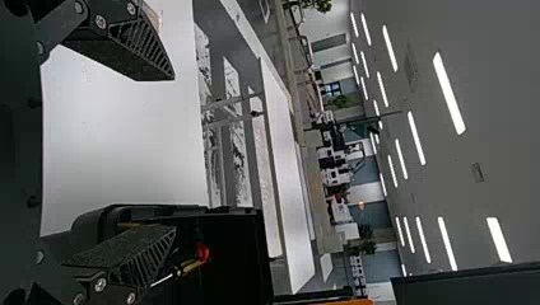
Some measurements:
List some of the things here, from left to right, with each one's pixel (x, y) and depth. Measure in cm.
ceiling light: [441, 71]; 405.6 cm
ceiling light: [442, 226]; 555.7 cm
ceiling light: [493, 224]; 347.5 cm

